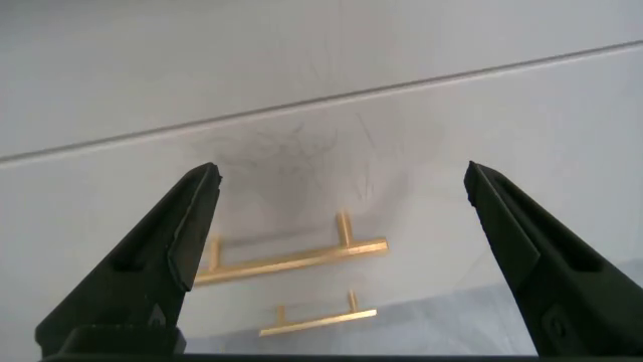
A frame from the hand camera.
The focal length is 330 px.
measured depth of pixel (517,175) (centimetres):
27.9
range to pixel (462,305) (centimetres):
60.7
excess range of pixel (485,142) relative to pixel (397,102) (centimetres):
3.7
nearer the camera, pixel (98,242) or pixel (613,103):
pixel (613,103)
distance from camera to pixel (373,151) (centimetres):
23.4
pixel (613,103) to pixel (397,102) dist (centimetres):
15.1
